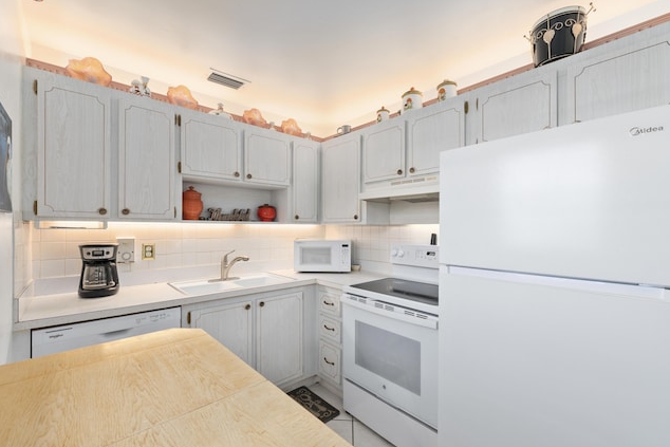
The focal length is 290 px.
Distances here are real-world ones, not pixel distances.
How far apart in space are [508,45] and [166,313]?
2.74 m

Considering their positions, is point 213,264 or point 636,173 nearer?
point 636,173

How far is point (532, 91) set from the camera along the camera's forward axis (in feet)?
5.07

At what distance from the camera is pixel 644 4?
1530mm

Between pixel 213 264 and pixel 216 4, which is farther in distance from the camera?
pixel 213 264

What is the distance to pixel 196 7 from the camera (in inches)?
61.6

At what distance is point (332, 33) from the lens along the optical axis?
179 cm

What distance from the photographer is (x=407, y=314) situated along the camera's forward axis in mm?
1609

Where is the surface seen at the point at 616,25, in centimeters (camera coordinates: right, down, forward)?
(160, -112, 163)

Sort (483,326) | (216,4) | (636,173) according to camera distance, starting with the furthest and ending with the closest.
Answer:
(216,4)
(483,326)
(636,173)

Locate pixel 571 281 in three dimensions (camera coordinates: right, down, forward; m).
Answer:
(0.80, 0.20, 0.98)

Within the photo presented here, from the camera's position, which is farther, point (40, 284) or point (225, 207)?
point (225, 207)

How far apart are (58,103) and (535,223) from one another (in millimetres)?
2416

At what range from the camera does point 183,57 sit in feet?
6.62

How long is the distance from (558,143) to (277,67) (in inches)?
75.2

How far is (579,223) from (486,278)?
14.5 inches

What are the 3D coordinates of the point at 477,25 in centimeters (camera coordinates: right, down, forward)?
(84, -117, 170)

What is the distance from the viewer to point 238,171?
2312 millimetres

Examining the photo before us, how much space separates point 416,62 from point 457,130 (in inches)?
26.0

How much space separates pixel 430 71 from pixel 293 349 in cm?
240

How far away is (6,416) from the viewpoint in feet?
1.85

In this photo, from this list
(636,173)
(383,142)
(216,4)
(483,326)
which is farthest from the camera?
(383,142)

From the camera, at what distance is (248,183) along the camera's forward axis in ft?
7.88
